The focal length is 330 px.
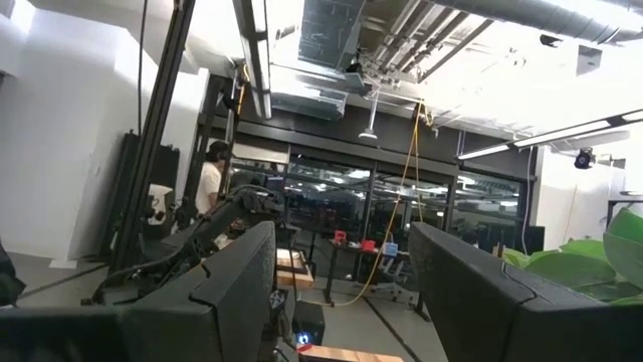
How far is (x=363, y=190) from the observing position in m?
4.920

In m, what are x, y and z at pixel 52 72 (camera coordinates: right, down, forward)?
(-2.885, -1.138, 3.496)

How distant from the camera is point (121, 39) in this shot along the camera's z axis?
3619 millimetres

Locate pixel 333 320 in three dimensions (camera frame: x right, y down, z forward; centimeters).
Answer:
(14.9, 155.0, 356.0)

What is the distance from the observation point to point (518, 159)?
5.068 m

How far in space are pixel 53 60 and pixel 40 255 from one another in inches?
82.33

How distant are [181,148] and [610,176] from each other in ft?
19.701

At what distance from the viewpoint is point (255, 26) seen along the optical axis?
107.90 inches

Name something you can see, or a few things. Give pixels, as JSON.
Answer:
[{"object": "person", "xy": [210, 181]}]

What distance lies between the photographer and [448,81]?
3897mm

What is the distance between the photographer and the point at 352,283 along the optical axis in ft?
15.277

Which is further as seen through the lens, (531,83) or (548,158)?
(548,158)

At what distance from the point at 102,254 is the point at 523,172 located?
593.2 cm

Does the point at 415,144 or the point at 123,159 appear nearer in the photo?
the point at 123,159

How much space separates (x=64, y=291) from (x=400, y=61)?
401.0 centimetres

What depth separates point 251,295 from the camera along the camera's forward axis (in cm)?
7.9

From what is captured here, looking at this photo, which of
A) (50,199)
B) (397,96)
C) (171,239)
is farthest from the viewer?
(397,96)

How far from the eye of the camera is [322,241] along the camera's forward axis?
15.702 ft
